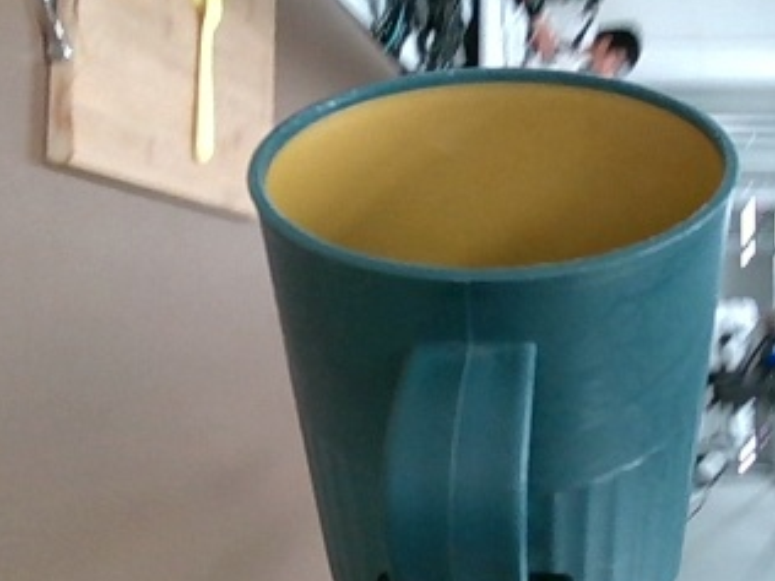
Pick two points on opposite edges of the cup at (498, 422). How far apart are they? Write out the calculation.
True span ≈ 6.4 cm
Opposite edges: (310, 461), (704, 380)
Span in pixels = sqrt((704 - 310)^2 + (461 - 380)^2) = 402 px
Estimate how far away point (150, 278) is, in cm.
69.9
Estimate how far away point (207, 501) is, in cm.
80.3
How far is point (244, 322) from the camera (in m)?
0.88
